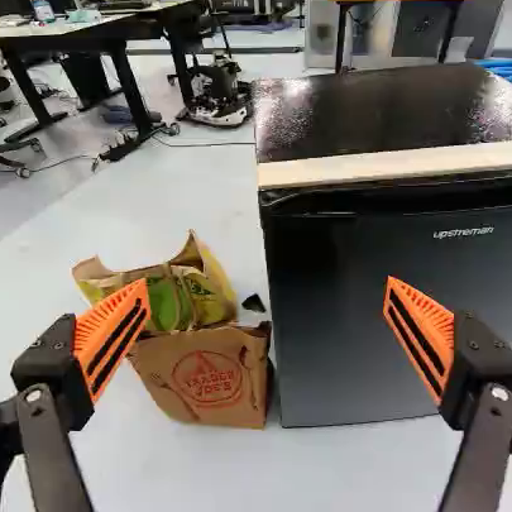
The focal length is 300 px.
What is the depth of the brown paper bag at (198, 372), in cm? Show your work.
Real size ≈ 32.3 cm
Edge pixels: (136, 370), (267, 375)
Size in the image = √((267 − 136)² + (375 − 370)²) = 131 px
Distance from the camera = focal length × real size ÷ size in the image = 300 × 32.3 ÷ 131 = 74.0 cm
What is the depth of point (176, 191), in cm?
167.7
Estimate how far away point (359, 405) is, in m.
0.705
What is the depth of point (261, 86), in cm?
58.6
